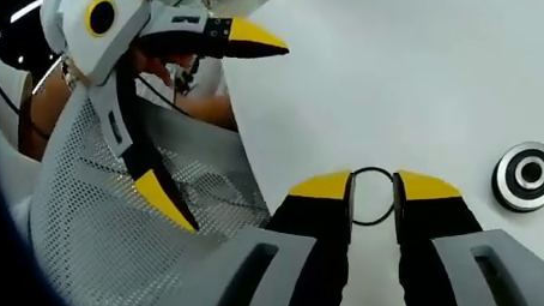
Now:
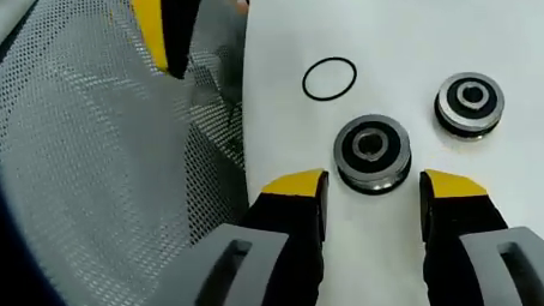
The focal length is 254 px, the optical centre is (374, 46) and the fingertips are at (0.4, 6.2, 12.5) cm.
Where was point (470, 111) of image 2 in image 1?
[529, 190]
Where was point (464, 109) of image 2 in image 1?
[522, 191]
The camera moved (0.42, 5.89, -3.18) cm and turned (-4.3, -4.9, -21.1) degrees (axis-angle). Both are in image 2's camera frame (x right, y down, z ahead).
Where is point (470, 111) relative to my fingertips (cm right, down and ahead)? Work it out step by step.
Same point in image 1: (529, 190)
Lens distortion: too large to triangulate
Estimated depth ≈ 13.4 cm
Right of the camera ≈ 5.4 cm
Down from the camera ≈ 3.6 cm
Offset = (right, down, depth) - fingertips = (5.4, 3.6, 13.4) - (0.4, 6.2, 12.5) = (5.0, -2.6, 0.9) cm
Between the fingers? no
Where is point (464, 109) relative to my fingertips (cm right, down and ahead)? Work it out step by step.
Same point in image 1: (522, 191)
Lens distortion: too large to triangulate
Estimated depth ≈ 13.6 cm
Right of the camera ≈ 5.1 cm
Down from the camera ≈ 3.6 cm
Offset = (right, down, depth) - fingertips = (5.1, 3.6, 13.6) - (0.4, 6.2, 12.5) = (4.7, -2.6, 1.1) cm
Between the fingers? no
